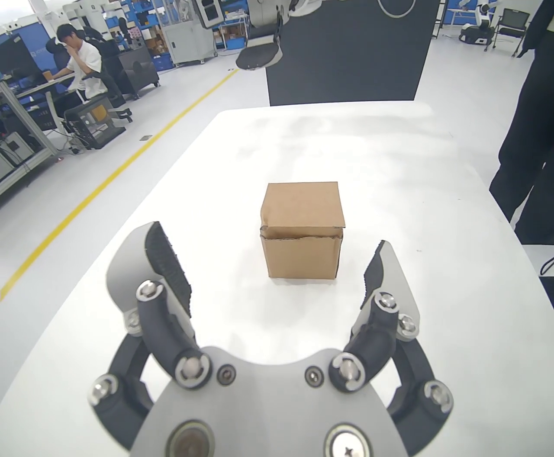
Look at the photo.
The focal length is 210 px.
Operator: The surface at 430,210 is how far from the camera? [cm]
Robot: 29
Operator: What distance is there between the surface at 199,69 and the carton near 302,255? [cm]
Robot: 594
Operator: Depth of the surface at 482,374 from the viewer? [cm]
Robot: 16
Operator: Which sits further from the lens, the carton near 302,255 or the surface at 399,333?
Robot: carton near 302,255
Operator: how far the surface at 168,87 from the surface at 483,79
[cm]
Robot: 505
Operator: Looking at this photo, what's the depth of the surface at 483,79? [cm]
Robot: 244
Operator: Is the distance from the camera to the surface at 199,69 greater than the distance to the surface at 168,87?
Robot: Yes.
